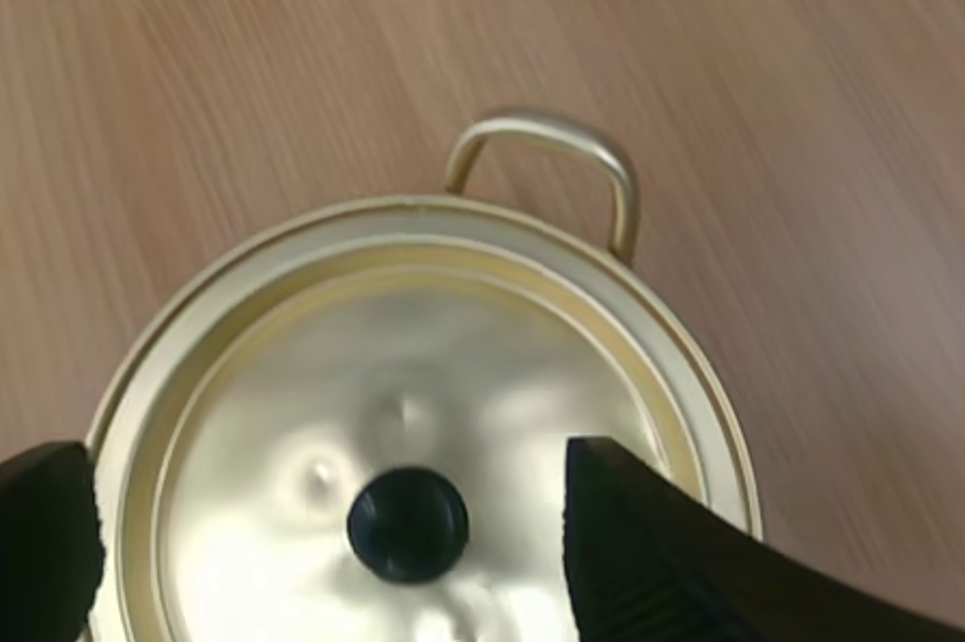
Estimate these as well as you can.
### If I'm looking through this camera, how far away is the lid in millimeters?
Around 221 millimeters.

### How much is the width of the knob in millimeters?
My estimate is 26 millimeters.

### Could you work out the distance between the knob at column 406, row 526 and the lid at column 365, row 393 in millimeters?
I get 46 millimeters.

